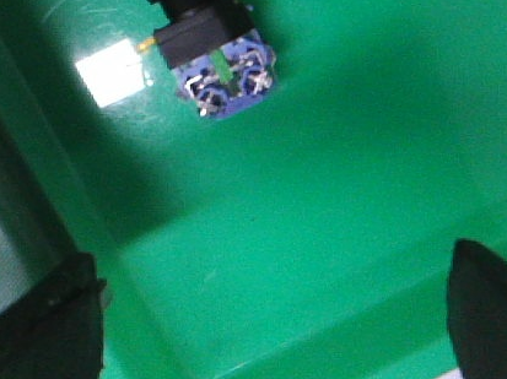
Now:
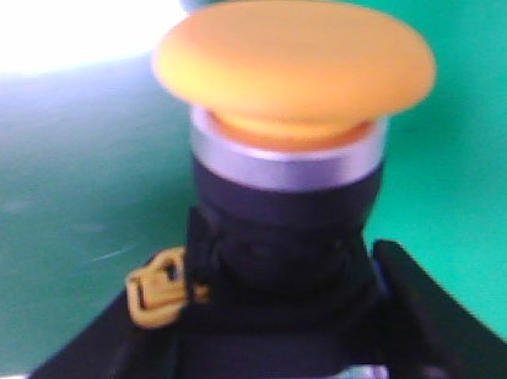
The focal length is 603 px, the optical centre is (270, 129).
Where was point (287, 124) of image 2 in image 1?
moved
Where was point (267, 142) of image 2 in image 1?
moved
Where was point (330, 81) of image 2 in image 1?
moved
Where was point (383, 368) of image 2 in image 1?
on the gripper
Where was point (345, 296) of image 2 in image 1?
on the gripper
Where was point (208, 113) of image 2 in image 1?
moved
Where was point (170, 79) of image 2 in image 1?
moved
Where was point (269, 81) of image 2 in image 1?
moved
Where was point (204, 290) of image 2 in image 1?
on the gripper
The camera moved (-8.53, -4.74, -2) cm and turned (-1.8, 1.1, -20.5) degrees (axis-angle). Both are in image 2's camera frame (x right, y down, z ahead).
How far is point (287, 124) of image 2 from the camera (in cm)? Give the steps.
Match in image 1: it moved, so can't triangulate
Depth ~ 8.3 cm
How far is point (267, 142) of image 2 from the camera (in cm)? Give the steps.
Match in image 1: it moved, so can't triangulate
Depth ~ 8.4 cm
